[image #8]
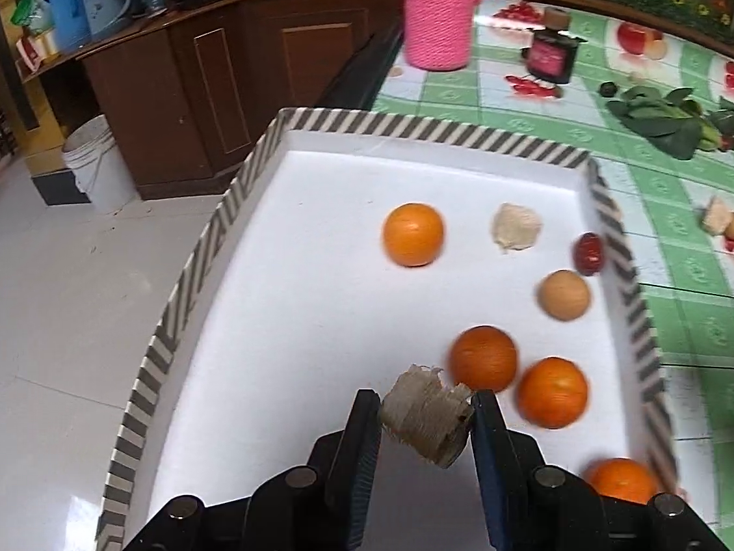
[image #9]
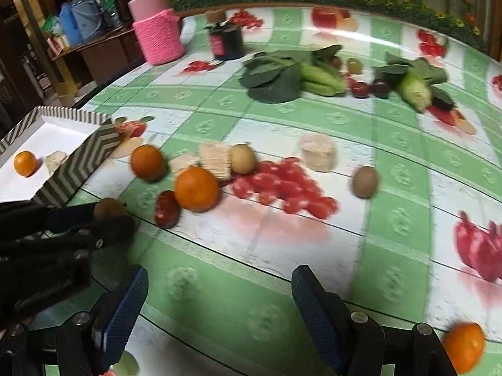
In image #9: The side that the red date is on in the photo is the left.
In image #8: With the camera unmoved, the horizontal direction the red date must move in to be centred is left.
